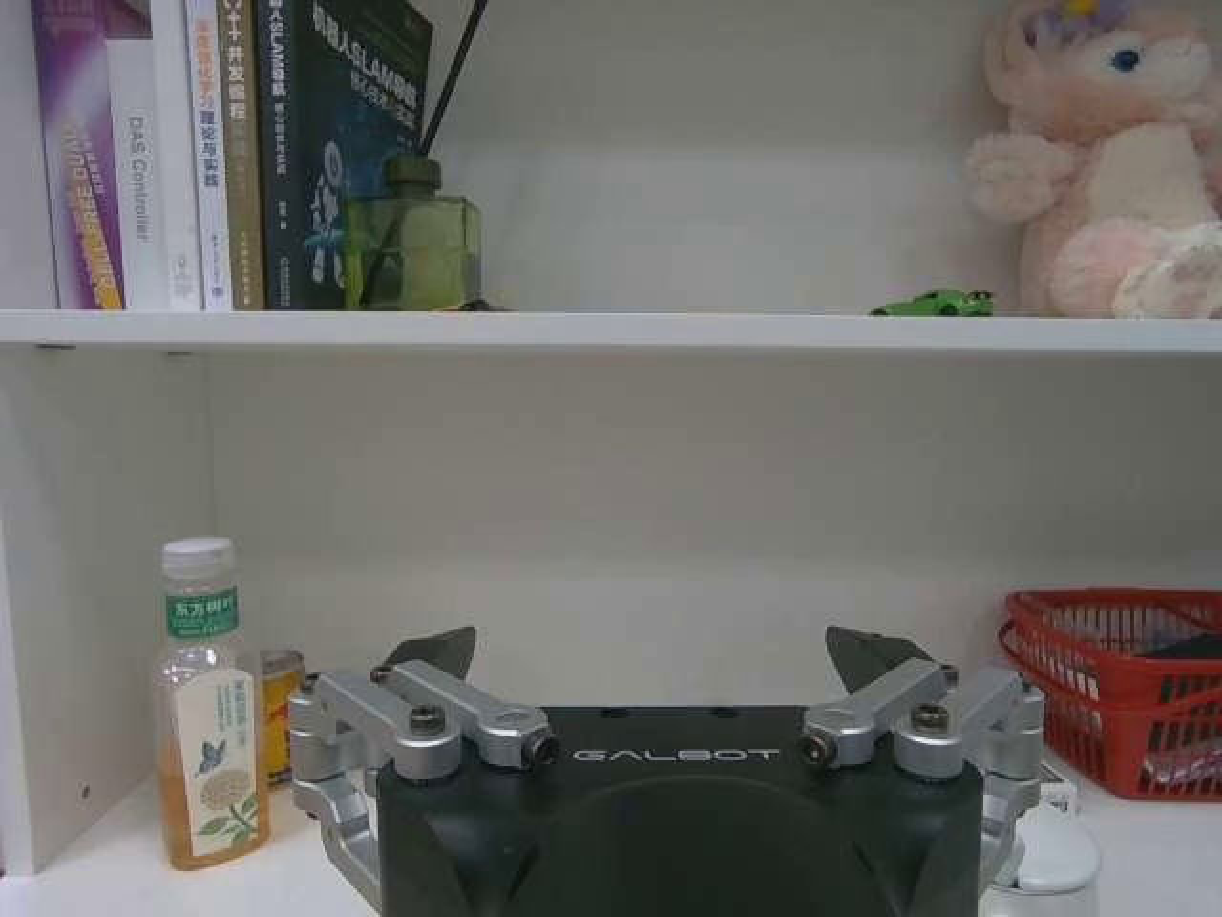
Before I go further, how long is the tea bottle? Answer in a sentence.
Answer:
I'd guess 8.2 in.
Tell me how far into the scene the tea bottle sits, measured from the camera. Answer in a sentence.
Answer:
It's 18.2 in away.
